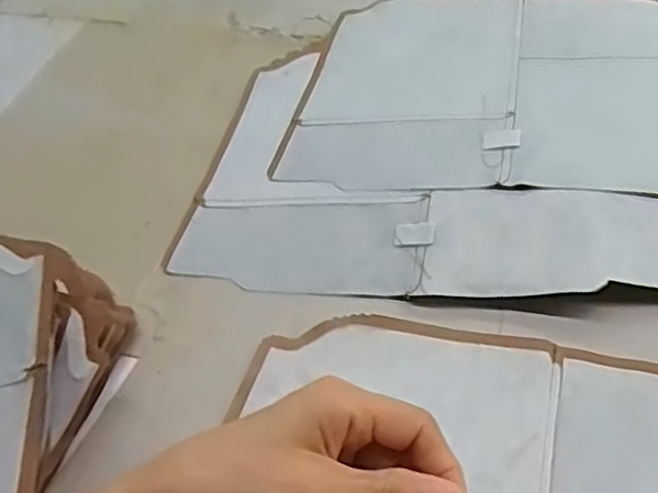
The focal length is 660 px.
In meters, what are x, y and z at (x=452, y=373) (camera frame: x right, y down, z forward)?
(0.088, 0.088, 0.465)

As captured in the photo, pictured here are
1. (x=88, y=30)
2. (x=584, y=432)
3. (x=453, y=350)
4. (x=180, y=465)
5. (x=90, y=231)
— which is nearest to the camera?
(x=180, y=465)

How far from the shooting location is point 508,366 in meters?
0.458

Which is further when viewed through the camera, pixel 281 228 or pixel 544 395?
pixel 281 228

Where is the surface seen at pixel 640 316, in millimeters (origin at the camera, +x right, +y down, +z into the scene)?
(225, 50, 458)

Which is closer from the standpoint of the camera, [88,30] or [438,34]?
[438,34]

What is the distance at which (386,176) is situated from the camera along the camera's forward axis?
57.5cm

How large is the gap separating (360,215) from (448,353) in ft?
0.468

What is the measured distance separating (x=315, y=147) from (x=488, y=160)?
0.559ft

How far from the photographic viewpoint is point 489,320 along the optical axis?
48.2cm

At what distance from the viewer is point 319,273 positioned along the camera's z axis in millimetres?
537

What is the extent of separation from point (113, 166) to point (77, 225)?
0.236ft

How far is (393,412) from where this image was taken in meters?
0.283

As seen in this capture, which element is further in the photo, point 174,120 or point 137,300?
point 174,120

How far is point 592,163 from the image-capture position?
0.524 m

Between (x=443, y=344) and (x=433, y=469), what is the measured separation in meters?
0.204

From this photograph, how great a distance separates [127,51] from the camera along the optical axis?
0.820m

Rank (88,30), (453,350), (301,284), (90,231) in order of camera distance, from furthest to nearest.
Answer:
(88,30), (90,231), (301,284), (453,350)

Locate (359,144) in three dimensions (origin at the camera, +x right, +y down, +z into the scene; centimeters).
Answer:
(3.1, -9.7, 61.4)

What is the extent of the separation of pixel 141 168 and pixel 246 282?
0.236 metres

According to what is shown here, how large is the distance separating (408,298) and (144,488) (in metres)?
0.280

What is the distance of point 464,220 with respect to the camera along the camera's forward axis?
520 mm

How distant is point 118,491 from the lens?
264 mm
